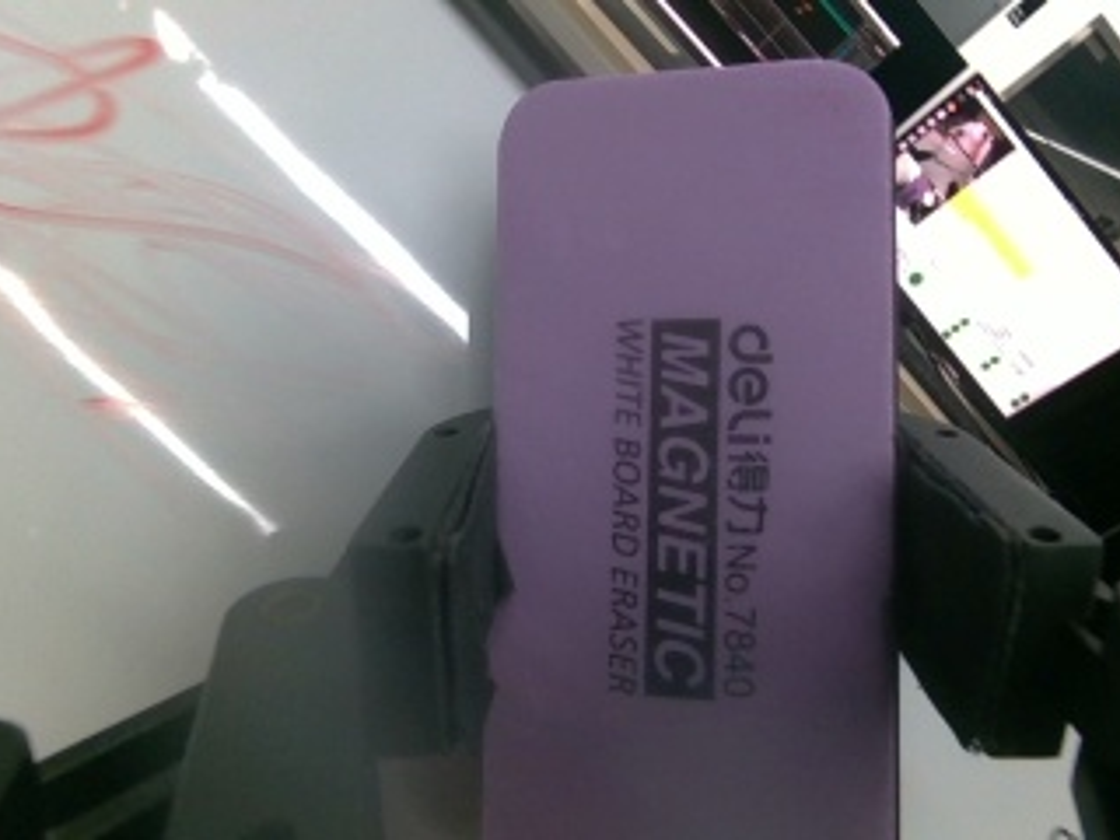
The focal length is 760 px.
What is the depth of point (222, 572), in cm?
10.7
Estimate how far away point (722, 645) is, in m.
0.084
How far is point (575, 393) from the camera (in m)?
0.086
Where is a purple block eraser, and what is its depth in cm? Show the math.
Position in the image: (694, 722)
Opposite edges: (498, 449), (890, 449)
Apparent size = 890 - 498 = 392 px
Actual size: about 4.4 cm
Distance = focal length * actual size / apparent size = 760 * 4.4 / 392 = 8.5 cm
